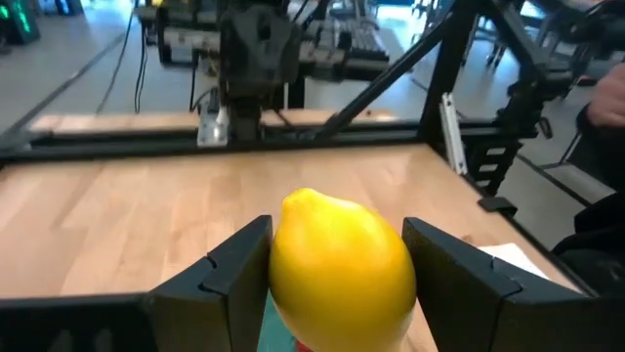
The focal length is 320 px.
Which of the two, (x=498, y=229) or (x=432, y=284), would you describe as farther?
(x=498, y=229)

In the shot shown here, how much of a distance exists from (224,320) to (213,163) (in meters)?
0.490

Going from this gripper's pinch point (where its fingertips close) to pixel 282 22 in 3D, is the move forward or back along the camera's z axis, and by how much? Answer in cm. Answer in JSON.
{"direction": "forward", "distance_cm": 18.4}

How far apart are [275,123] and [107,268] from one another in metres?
0.383

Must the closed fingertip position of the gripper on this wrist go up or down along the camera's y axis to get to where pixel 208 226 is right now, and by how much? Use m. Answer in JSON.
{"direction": "down", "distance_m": 0.041}

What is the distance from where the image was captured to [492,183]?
0.746 m

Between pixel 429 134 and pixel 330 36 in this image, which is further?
pixel 429 134

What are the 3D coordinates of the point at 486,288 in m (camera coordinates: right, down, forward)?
(0.035, 0.022, 0.065)

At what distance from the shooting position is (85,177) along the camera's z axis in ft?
1.530

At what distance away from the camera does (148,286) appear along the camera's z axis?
330 mm

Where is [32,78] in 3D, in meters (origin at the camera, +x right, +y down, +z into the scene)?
(-2.522, -0.900, 2.797)

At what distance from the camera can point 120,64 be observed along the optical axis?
328.9 cm

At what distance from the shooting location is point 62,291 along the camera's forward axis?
0.316 metres

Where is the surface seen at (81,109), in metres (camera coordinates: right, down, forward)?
(-1.791, -0.540, 2.401)

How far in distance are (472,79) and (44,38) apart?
5.132 m

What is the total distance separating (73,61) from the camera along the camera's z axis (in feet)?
10.710

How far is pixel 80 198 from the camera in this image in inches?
16.86

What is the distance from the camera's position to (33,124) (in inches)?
21.66

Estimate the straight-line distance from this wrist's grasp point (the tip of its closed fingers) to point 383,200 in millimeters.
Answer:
384

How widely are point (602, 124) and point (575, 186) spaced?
2.245 m

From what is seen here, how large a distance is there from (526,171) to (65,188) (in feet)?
9.179

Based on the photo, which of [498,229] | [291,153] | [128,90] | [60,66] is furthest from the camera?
[60,66]

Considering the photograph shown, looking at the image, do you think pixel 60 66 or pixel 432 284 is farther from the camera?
pixel 60 66

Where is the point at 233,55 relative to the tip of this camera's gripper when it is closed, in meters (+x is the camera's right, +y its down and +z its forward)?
(-0.084, -0.132, 0.178)

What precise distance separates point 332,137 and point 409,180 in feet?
0.536

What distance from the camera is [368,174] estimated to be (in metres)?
0.537

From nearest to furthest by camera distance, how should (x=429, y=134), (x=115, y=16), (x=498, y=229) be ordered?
(x=498, y=229) < (x=429, y=134) < (x=115, y=16)
